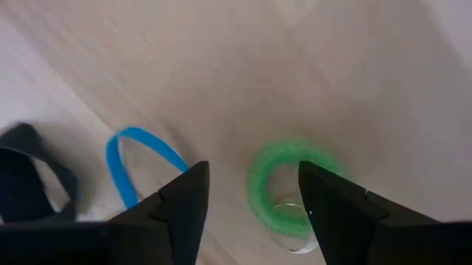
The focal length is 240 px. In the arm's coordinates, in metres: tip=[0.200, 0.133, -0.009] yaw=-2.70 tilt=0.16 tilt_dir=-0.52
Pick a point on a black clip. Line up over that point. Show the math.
Black clip: pixel (30, 180)
Going straight down, the gripper lands at: (258, 167)
Gap right in the picture ≈ -0.113 m
Gap up in the picture ≈ -0.010 m
Picture right, in the arm's axes = (cos(yaw), sin(yaw)) = (cos(-2.70), sin(-2.70)) = (-0.904, -0.427)
Picture up, in the arm's axes = (-sin(yaw), cos(yaw)) = (0.427, -0.904)
Move = gap right · picture right + gap up · picture up = -0.113 · (-0.904, -0.427) + (-0.010) · (0.427, -0.904) = (0.098, 0.057) m
Target = tip + move = (0.200, 0.133) + (0.098, 0.057) = (0.298, 0.190) m
Distance to move = √(0.098² + 0.057²) = 0.113 m
Lined up to begin with (within 0.02 m)? 0.113 ≥ 0.02, so no
